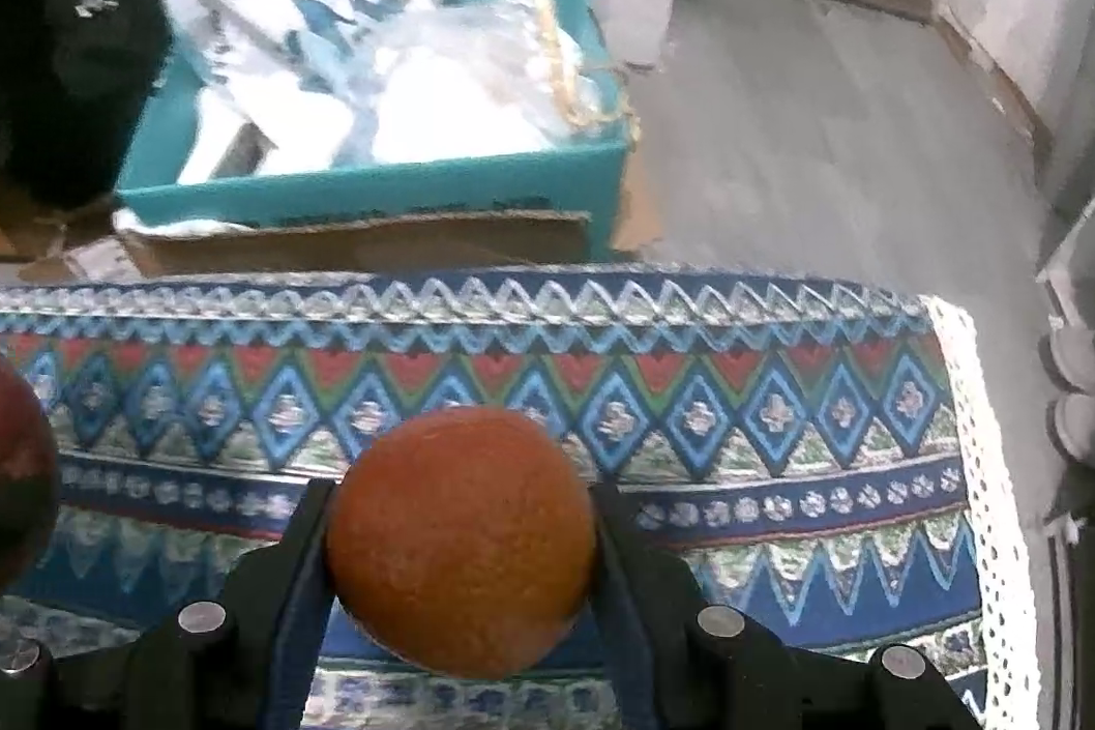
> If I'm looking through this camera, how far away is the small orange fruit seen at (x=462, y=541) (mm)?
88 millimeters, roughly.
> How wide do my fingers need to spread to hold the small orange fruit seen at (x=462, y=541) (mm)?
Something like 43 millimeters.
